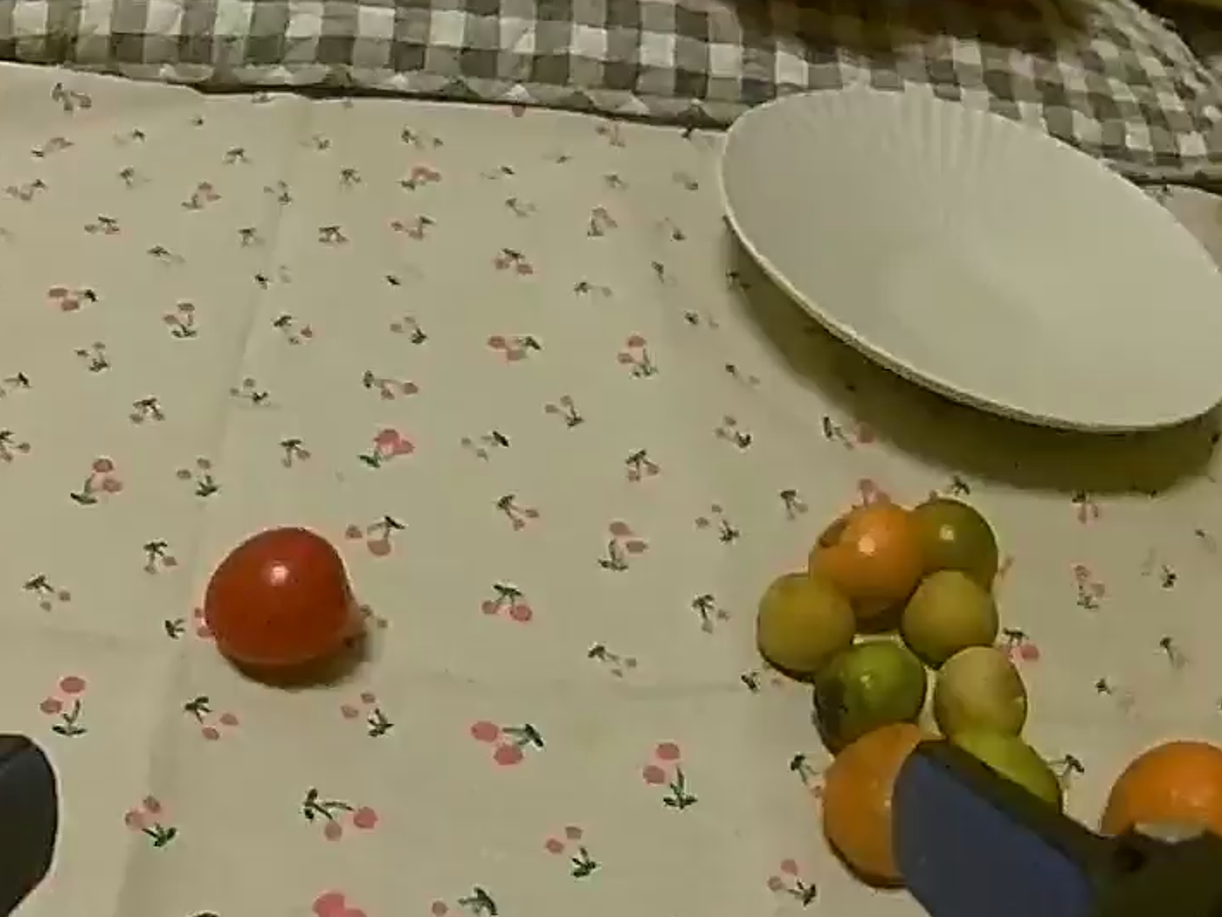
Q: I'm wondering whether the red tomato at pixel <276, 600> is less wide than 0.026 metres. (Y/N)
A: N.
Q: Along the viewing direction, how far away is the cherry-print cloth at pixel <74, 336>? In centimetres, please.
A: 41.7
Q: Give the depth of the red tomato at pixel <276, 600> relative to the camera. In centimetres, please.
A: 31.5
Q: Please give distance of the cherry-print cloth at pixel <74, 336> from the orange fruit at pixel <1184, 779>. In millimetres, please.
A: 364
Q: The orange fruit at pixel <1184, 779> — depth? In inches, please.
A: 11.2
